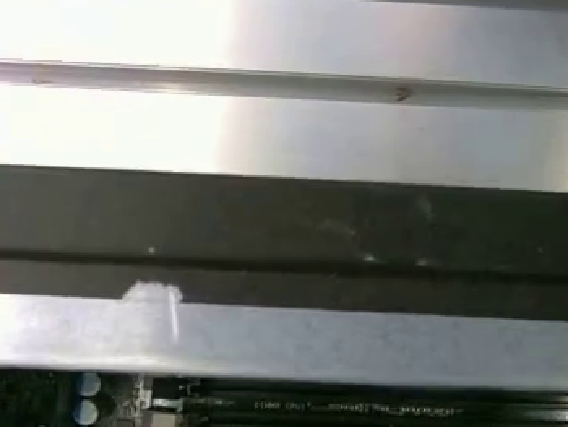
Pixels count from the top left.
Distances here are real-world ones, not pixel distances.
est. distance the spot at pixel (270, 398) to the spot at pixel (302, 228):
153 mm
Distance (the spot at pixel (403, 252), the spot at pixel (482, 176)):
191 mm
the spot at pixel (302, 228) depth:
59 mm
